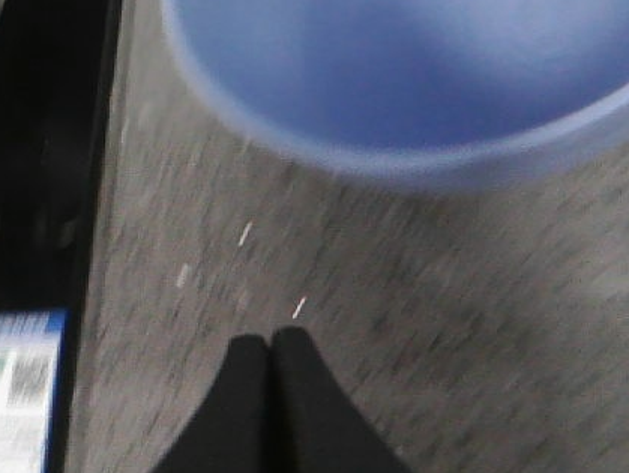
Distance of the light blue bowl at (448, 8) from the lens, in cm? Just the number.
23.7
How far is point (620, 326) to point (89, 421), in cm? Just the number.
16.7
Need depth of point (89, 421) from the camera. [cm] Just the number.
24.8
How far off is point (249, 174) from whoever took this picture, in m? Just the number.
0.255
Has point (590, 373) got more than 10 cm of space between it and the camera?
yes
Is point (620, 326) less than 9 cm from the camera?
no
